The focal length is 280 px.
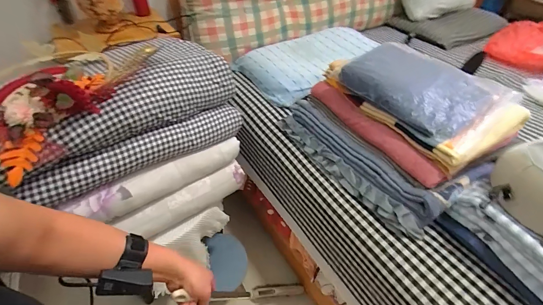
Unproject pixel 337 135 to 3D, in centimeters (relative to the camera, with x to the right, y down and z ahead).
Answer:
(21.1, -5.4, 89.4)

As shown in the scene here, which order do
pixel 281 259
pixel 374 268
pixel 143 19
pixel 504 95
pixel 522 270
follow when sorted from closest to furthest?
pixel 522 270
pixel 374 268
pixel 504 95
pixel 143 19
pixel 281 259

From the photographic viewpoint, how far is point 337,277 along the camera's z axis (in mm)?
891

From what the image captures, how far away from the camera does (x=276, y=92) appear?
1128 mm

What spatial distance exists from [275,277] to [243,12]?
1.208 metres

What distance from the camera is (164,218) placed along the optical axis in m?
0.842

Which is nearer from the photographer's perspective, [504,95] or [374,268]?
[374,268]

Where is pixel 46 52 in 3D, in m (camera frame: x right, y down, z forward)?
(-0.640, -0.284, 0.768)

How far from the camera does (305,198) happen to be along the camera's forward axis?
89.9 cm

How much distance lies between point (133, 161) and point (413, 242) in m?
0.746

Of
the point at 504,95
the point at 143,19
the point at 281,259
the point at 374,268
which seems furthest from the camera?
the point at 281,259

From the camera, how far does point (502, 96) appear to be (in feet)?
2.590

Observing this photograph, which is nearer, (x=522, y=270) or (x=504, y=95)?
(x=522, y=270)

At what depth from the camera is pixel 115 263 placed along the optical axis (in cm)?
40.6

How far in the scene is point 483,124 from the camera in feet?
2.332

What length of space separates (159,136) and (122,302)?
34.78 inches

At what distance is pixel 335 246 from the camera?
842 mm

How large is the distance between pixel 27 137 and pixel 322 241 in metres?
0.801

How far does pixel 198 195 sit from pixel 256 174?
31.4 cm

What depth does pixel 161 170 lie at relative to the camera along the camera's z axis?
0.796 meters

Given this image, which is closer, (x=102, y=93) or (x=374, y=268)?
(x=102, y=93)

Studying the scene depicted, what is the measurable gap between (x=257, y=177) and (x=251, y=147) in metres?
0.133

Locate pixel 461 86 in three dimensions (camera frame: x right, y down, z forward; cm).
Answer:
(54.4, -18.8, 80.2)
